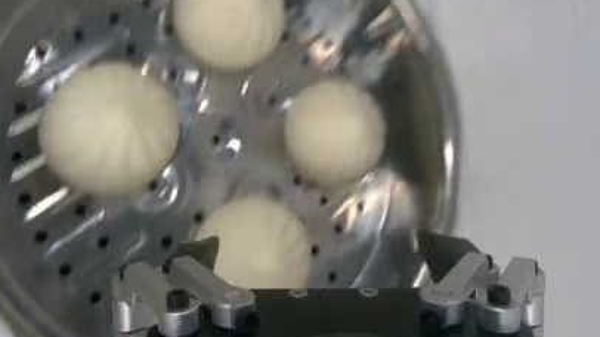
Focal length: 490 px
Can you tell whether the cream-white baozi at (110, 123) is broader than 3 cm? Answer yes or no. Yes.
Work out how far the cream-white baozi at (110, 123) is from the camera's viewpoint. 26.0 cm from the camera.
